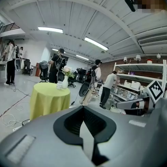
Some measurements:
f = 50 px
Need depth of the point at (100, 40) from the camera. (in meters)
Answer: 1.969
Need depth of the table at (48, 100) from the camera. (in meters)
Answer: 0.421
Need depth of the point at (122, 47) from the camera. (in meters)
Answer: 1.846
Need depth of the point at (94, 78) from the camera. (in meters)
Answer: 1.446
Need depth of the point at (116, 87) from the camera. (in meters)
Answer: 1.874
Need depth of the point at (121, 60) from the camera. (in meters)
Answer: 2.447
